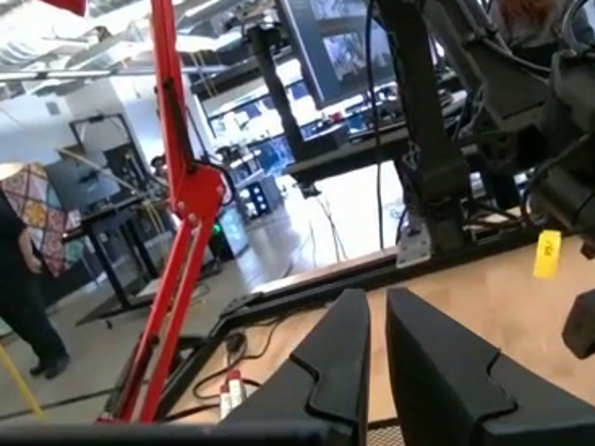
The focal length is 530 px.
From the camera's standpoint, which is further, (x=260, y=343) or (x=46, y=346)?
(x=46, y=346)

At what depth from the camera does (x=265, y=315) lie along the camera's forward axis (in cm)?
80.3

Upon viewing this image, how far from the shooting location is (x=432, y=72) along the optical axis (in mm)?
644

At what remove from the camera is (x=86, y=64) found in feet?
17.46

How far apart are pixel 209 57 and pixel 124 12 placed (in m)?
0.90

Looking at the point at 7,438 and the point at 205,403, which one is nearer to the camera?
the point at 7,438

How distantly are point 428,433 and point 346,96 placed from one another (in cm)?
135.0

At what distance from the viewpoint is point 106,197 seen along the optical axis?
15.935 feet

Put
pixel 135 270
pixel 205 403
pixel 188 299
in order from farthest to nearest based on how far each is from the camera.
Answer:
pixel 135 270 → pixel 205 403 → pixel 188 299

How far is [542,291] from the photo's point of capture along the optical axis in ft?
1.81

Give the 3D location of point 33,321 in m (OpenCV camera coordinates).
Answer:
(-1.879, 0.704, 3.817)

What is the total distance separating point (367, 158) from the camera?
50.84 inches

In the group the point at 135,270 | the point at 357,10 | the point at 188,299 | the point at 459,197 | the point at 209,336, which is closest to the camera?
the point at 188,299

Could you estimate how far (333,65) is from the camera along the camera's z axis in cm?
135.9

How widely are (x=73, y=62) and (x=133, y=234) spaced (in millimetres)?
1880

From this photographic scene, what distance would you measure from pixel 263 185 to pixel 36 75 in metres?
2.39

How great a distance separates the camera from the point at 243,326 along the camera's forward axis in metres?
0.81

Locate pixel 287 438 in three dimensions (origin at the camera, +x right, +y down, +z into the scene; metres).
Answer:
(-0.001, 0.014, 0.034)

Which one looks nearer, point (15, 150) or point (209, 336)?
point (209, 336)

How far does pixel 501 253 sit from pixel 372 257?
21.4 centimetres

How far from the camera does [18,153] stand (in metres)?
5.34

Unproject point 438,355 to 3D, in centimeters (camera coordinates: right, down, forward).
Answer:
(2.0, 1.9, 7.3)

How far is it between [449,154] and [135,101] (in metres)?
5.22
